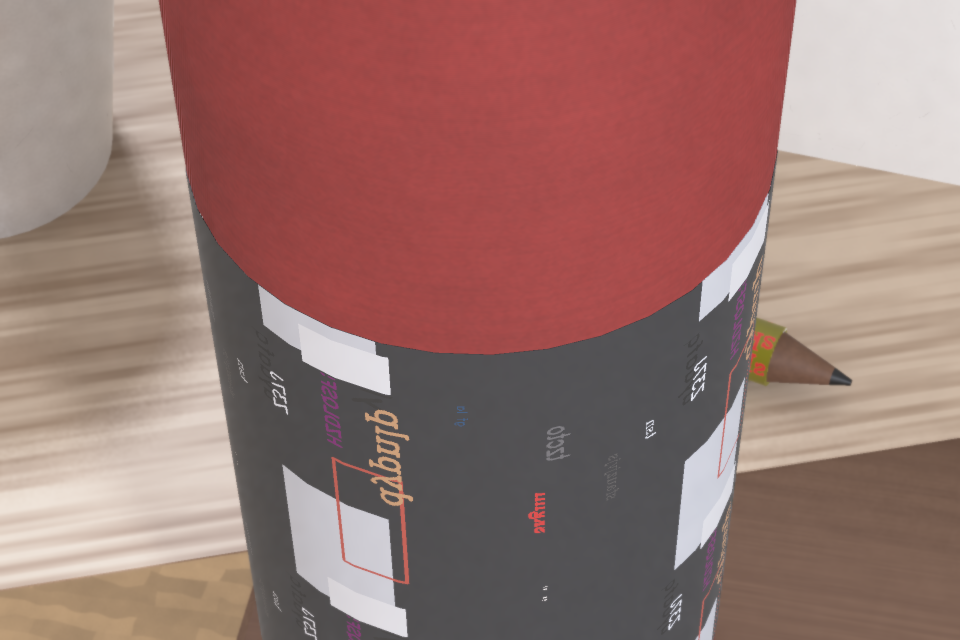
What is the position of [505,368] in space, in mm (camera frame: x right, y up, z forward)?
(3, -6, 264)

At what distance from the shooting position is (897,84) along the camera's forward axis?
0.467 metres

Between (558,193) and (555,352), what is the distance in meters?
0.027

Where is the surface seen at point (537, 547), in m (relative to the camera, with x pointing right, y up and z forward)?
(0.008, -0.030, 0.294)

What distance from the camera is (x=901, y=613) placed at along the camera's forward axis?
414 mm

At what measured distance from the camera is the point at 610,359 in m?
0.268

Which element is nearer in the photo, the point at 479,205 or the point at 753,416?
the point at 479,205

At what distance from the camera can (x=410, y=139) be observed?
23.6 centimetres

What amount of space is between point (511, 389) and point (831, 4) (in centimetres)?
21.3

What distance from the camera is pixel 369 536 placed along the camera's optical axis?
297 millimetres

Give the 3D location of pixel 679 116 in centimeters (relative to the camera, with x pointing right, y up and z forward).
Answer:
(2.2, 2.2, 24.2)

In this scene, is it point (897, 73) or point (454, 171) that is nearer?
point (454, 171)

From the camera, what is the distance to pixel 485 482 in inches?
11.09

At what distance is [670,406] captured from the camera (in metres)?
0.284

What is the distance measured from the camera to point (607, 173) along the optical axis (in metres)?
0.242

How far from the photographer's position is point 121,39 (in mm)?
516

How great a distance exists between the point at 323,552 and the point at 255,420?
0.074 feet

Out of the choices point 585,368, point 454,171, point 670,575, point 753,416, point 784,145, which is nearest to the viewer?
point 454,171

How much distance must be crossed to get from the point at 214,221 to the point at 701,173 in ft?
0.198

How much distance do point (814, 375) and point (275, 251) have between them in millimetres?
202

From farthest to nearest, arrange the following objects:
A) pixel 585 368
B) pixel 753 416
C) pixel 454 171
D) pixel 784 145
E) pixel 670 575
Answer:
pixel 784 145 → pixel 753 416 → pixel 670 575 → pixel 585 368 → pixel 454 171

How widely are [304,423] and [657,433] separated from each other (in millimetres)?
45

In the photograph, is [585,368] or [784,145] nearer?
[585,368]
